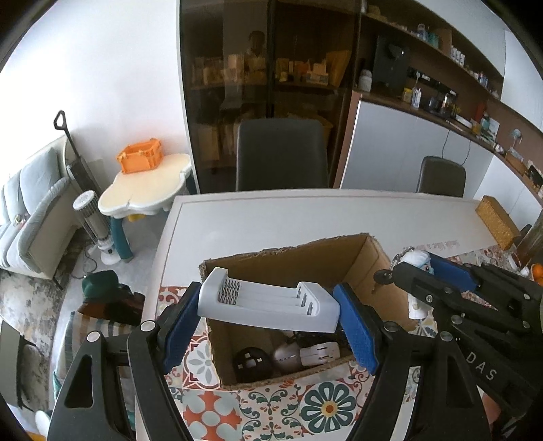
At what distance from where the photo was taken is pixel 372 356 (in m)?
0.06

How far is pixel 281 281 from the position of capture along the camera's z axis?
310mm

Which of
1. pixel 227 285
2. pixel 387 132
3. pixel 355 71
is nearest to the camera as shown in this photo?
pixel 227 285

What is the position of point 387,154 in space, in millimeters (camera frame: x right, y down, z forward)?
(669, -432, 991)

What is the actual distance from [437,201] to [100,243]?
1.98 m

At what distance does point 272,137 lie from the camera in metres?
0.79

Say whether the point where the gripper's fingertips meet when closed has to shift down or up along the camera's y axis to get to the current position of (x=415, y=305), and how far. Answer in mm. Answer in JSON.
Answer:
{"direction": "down", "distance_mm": 19}

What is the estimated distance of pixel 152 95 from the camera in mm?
1010

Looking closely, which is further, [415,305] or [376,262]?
[376,262]

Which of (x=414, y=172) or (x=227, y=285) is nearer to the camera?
(x=227, y=285)

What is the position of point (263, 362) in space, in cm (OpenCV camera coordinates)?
(-0.8, 18.7, 25.4)

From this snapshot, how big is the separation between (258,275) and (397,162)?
117.5 cm

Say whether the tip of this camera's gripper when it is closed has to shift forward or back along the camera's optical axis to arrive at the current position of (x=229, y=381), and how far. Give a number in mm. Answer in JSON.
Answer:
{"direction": "forward", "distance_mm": 37}

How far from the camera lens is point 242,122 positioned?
743mm

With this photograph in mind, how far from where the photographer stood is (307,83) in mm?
860

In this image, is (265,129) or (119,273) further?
(119,273)

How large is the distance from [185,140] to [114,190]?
0.60 meters

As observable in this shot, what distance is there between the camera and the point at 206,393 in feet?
0.80

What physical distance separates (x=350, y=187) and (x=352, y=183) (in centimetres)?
2.9

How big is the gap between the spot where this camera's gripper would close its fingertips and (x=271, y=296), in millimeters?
13

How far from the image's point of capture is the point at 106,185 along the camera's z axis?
1.41 metres

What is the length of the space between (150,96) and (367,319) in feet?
5.14

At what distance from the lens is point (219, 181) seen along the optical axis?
4.209 ft

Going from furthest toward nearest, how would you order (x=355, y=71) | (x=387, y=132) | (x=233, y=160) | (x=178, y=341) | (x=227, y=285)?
1. (x=233, y=160)
2. (x=387, y=132)
3. (x=355, y=71)
4. (x=227, y=285)
5. (x=178, y=341)

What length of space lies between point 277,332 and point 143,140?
1.54 meters

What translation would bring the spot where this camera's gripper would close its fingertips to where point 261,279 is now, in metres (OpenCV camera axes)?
(-0.011, 0.034, 0.160)

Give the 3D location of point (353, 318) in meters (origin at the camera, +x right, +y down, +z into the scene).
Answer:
(0.039, 0.041, 0.086)
